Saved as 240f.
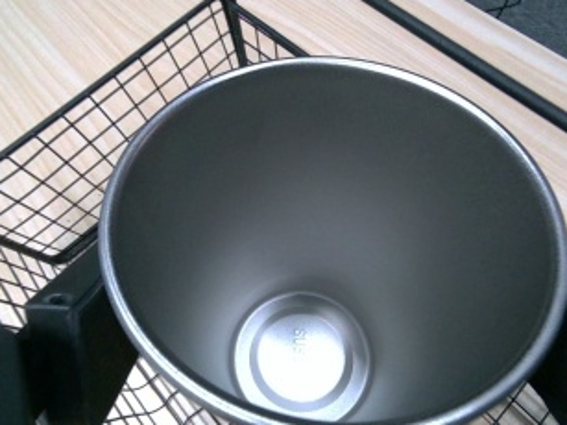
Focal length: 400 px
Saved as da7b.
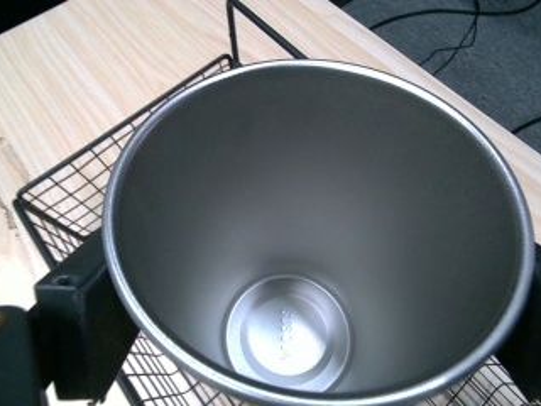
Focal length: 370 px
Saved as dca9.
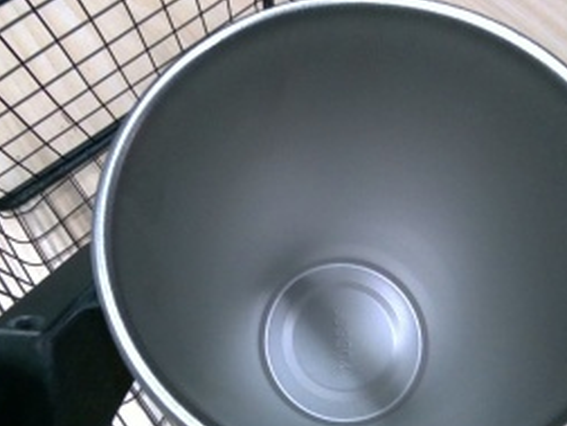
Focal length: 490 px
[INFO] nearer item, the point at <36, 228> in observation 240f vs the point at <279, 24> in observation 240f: the point at <36, 228> in observation 240f
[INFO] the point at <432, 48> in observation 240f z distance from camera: 25.1 cm
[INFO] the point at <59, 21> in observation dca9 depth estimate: 24.2 cm
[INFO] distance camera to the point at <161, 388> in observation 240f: 18.5 cm
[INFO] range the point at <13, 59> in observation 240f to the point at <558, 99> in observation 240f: 35.3 cm
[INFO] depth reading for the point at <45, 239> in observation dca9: 19.7 cm
